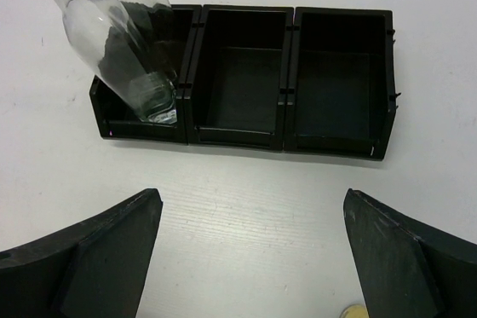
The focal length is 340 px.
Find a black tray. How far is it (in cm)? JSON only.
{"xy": [284, 76], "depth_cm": 39.2}
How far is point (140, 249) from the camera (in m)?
0.125
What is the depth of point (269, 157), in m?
0.442
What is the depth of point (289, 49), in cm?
40.4
